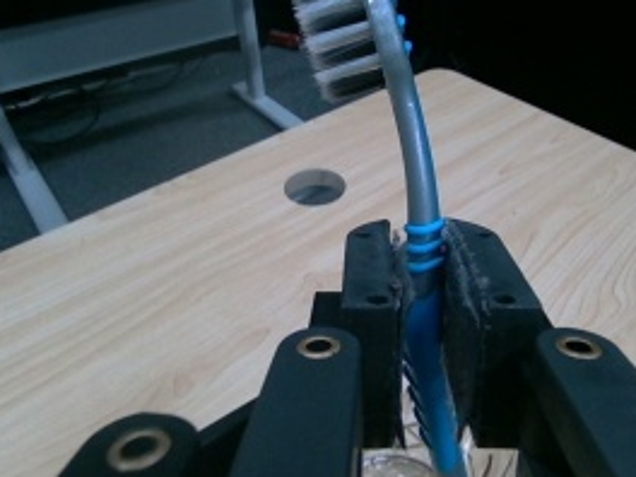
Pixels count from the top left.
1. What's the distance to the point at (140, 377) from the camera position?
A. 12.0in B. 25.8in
A.
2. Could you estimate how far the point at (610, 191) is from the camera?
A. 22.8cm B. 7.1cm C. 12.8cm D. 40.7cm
D.
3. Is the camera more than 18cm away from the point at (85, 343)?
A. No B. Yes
B.
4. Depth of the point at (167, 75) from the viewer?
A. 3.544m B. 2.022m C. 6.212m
B.
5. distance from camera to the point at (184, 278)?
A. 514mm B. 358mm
B.
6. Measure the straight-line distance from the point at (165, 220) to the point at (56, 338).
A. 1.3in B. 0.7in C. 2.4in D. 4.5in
D.
